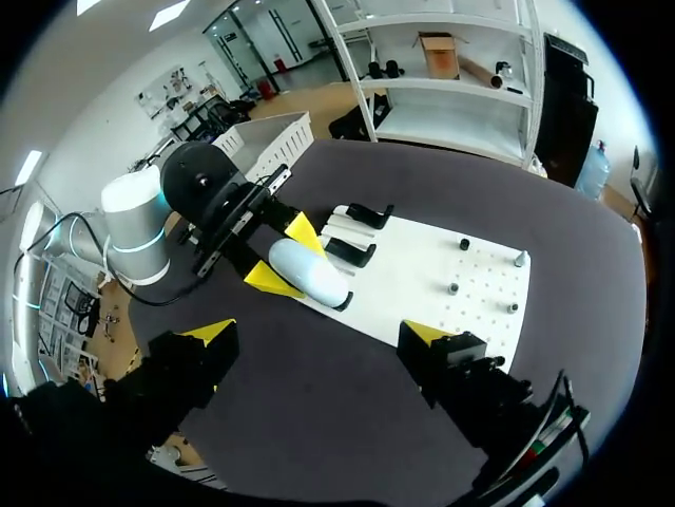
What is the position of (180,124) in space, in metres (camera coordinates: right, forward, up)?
(-2.187, 2.496, 1.864)

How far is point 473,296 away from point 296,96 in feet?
12.34

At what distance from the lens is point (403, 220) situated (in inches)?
11.50

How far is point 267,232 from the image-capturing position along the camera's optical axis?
385 mm

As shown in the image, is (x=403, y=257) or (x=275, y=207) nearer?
(x=275, y=207)

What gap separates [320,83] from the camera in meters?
3.02

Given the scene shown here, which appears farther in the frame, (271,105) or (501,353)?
(271,105)

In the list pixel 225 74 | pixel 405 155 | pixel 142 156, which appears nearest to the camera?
pixel 405 155

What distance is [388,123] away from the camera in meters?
1.46

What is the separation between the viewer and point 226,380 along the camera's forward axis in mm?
260

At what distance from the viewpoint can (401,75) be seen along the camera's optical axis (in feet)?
3.27

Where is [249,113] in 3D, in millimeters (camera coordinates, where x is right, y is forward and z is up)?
(-1364, 3372, 2414)

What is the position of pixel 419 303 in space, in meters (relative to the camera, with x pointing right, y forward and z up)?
(0.106, 0.228, -0.064)

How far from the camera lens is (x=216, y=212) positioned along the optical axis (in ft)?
0.63

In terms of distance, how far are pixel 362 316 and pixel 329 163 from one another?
31.3cm

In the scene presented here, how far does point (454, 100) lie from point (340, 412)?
1930mm

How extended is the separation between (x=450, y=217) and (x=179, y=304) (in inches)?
19.90

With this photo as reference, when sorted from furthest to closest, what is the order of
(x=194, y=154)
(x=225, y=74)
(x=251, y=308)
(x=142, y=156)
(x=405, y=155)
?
(x=225, y=74) → (x=142, y=156) → (x=405, y=155) → (x=251, y=308) → (x=194, y=154)

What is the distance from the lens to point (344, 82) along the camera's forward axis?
2.72 m

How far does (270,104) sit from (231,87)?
91.4 centimetres

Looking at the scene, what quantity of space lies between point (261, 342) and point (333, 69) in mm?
4235

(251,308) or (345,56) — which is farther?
(345,56)

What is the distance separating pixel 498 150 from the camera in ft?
3.22
